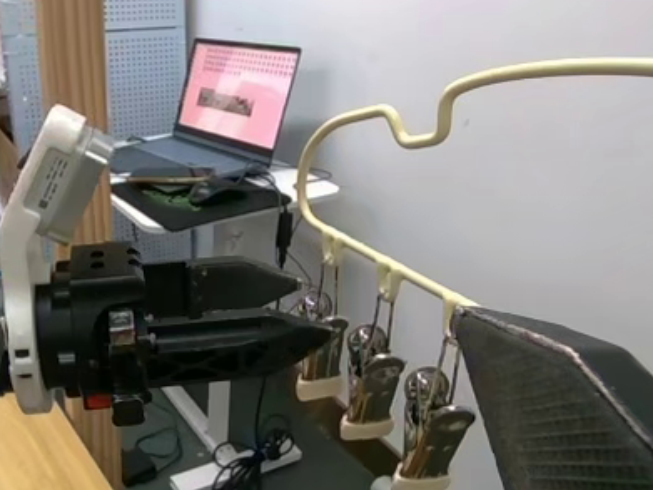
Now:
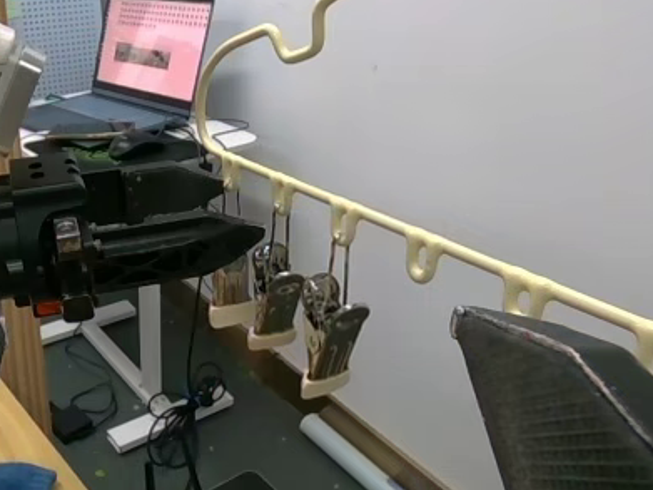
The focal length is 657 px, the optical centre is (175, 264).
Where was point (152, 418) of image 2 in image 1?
[217, 468]
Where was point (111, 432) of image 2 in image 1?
[174, 478]
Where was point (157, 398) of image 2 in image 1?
[223, 448]
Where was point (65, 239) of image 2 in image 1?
moved
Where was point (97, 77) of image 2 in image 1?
[179, 121]
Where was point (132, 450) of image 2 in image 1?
out of view
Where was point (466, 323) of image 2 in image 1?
on the gripper
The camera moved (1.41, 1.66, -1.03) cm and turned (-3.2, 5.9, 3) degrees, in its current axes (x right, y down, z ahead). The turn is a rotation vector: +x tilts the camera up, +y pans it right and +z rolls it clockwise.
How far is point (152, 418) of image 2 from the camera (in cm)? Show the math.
Same point in image 1: (217, 468)
Lens distortion: small
Corrected for the turn = (217, 468) rotated by (3.2, -5.9, -3) degrees = (159, 427)
Parallax in y = 427 - 418 = 9 px, too small to triangulate
Depth ≈ 143.5 cm
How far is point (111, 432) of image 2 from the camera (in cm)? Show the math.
Same point in image 1: (174, 478)
Lens distortion: small
Corrected for the turn = (174, 478) rotated by (3.2, -5.9, -3) degrees = (117, 440)
Parallax in y = 440 - 432 = 8 px, too small to triangulate
Depth ≈ 139.4 cm
